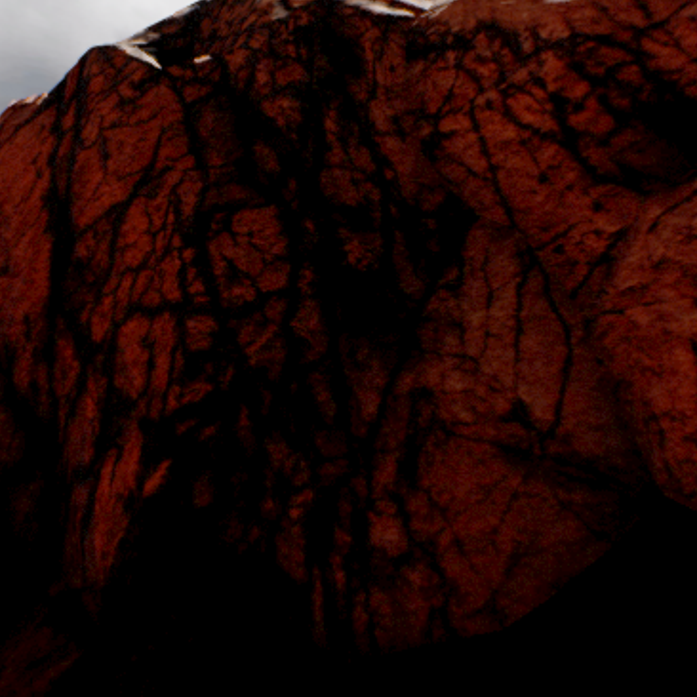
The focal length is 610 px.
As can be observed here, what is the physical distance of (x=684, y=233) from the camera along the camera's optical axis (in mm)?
7628

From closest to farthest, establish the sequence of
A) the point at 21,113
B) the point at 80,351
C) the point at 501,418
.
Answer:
1. the point at 501,418
2. the point at 80,351
3. the point at 21,113

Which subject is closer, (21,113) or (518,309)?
(518,309)

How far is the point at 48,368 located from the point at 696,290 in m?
9.33

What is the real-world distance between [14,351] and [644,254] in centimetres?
1017

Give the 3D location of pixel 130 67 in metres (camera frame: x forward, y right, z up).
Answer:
(10.98, -4.23, 5.45)

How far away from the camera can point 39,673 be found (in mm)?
7257

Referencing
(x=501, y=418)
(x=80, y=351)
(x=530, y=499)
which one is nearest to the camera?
(x=530, y=499)

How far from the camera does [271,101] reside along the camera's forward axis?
32.3ft

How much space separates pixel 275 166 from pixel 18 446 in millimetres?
6468

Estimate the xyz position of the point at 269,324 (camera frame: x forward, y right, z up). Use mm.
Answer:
(8424, -1119, 345)

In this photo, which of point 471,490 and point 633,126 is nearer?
point 471,490

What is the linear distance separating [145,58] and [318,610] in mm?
10309

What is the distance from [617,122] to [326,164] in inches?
170

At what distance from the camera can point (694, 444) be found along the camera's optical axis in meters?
7.16

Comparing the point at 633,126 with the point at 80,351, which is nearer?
the point at 633,126

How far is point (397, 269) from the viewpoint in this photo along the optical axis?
31.9 feet

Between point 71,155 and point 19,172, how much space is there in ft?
5.97

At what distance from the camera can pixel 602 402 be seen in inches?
322

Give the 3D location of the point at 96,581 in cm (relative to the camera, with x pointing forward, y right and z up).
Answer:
(786, -325, -297)

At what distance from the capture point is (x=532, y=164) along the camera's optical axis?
9207 mm

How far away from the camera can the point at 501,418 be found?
8.28m

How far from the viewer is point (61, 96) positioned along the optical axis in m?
12.4
